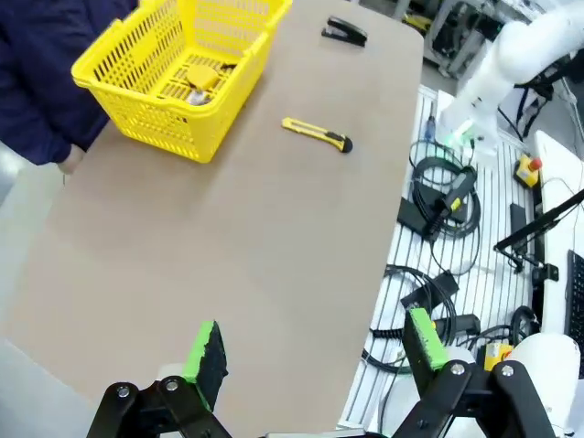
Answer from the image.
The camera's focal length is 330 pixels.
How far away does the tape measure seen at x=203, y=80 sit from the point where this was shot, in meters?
0.620 m
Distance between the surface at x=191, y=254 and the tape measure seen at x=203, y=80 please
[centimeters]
35.8 cm
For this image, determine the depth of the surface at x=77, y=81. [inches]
15.3 in
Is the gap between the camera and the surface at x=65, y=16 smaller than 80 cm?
Yes
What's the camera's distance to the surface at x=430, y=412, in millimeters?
71 mm
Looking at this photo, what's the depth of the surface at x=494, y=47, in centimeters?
63.4 cm
